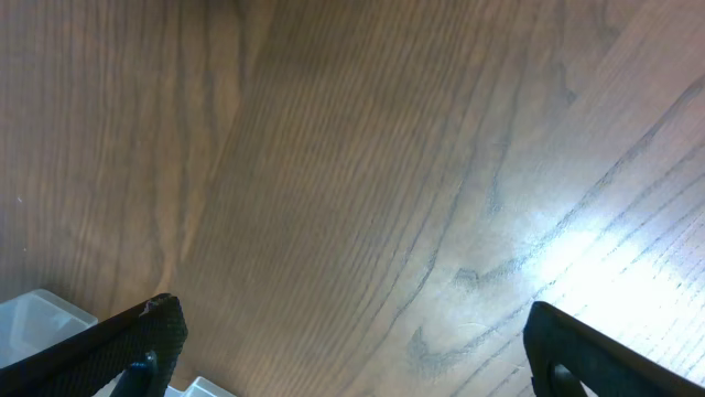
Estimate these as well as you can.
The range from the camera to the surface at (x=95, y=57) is 9.7 in.
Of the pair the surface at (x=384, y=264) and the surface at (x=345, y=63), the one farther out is the surface at (x=384, y=264).
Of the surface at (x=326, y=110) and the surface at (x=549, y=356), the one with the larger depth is the surface at (x=326, y=110).
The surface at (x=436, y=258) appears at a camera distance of 9.5 in.
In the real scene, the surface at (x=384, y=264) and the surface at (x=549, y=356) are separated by 6.6 in, point to point.
